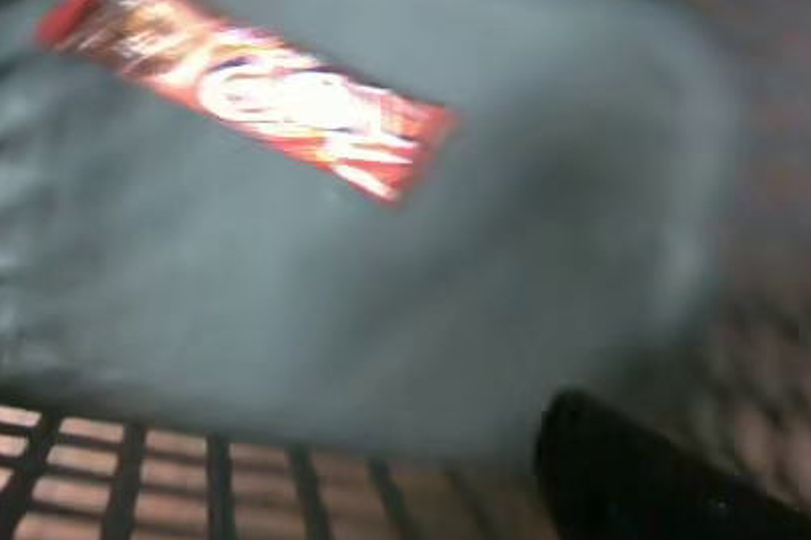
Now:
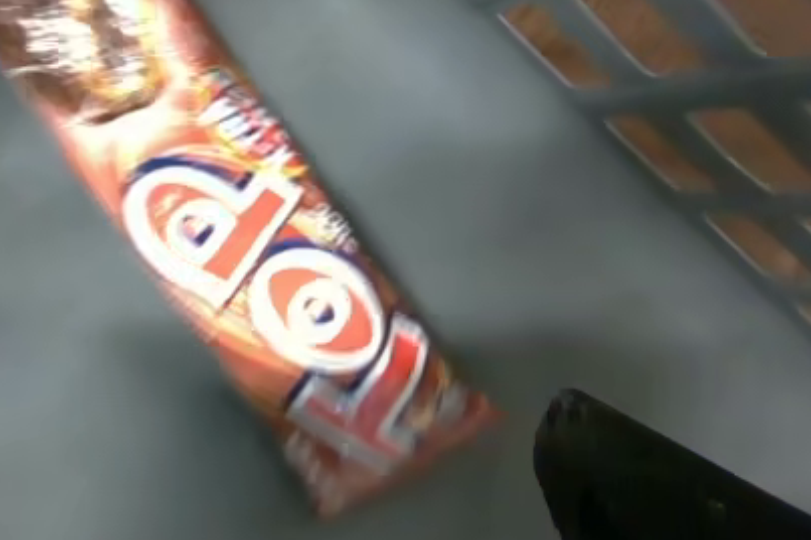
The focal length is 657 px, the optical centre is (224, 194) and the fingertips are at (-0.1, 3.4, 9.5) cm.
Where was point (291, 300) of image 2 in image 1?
[300, 102]
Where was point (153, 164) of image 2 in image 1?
[206, 74]
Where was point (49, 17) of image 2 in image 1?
[125, 38]
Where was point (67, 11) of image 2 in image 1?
[132, 30]
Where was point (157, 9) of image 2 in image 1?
[172, 6]
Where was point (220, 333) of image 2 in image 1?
[276, 136]
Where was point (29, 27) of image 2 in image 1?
[119, 48]
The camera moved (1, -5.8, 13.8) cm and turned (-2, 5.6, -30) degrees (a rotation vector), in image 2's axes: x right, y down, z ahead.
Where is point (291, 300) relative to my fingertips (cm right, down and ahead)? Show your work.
Same point in image 1: (300, 102)
Lens distortion: small
Corrected for the turn = (300, 102) rotated by (2, -5.6, 30) degrees = (280, 114)
Disparity in y = 114 - 300 = -186 px
Pixels from centre = 114 - 194 = -80 px
Depth = (focal length * move down - pixels from centre * move ahead) / disparity = (657 * (-5.8) - (-80) * 13.8) / (-186) = (-3810.6 - (-1104)) / (-186) = -2706.6 / (-186) = 14.6 cm
Right of the camera = (x - centre x) * depth / focal length = (291 - 224) * 14.6 / 657 = 1.5 cm
Down from the camera = (y - centre y) * depth / focal length = (300 - 194) * 14.6 / 657 = 2.4 cm
Offset = (right, down, depth) - fingertips = (1.5, 2.4, 14.6) - (-0.1, 3.4, 9.5) = (1.6, -1.0, 5.1) cm
Between the fingers? no
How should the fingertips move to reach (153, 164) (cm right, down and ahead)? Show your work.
Same point in image 1: (206, 74)
Lens distortion: small
Corrected for the turn = (206, 74) rotated by (2, -5.6, 30) degrees = (213, 41)
Disparity in y = 41 - 164 = -123 px
Pixels from centre = 41 - 194 = -153 px
Depth = (focal length * move down - pixels from centre * move ahead) / disparity = (657 * (-5.8) - (-153) * 13.8) / (-123) = (-3810.6 - (-2111.4)) / (-123) = -1699.2 / (-123) = 13.8 cm
Right of the camera = (x - centre x) * depth / focal length = (153 - 224) * 13.8 / 657 = -1.5 cm
Down from the camera = (y - centre y) * depth / focal length = (164 - 194) * 13.8 / 657 = -0.6 cm
Offset = (right, down, depth) - fingertips = (-1.5, -0.6, 13.8) - (-0.1, 3.4, 9.5) = (-1.4, -4.0, 4.3) cm
Between the fingers? no
